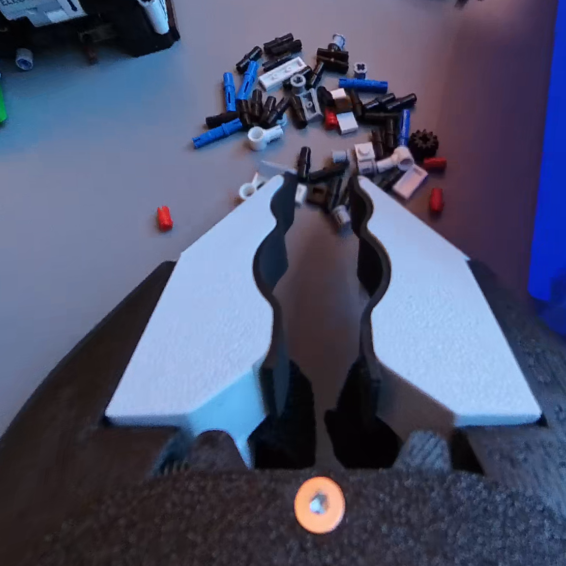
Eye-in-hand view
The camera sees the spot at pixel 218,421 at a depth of 3in.
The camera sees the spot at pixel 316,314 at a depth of 6in.
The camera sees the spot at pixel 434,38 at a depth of 7in.
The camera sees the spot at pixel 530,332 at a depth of 3in.
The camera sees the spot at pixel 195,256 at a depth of 4in.
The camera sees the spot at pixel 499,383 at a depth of 3in.
